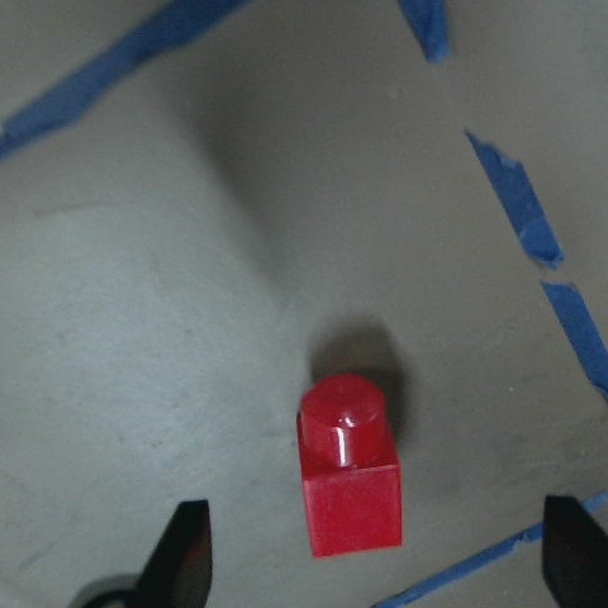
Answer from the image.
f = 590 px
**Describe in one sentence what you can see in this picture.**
A glossy red block with a round knob on top sits on a plain greyish surface marked with strips of blue tape, with dark gripper fingers visible at the lower edges.

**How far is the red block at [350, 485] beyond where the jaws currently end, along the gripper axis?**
About 2.4 cm.

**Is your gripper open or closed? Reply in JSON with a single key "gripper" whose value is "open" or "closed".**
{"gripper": "open"}

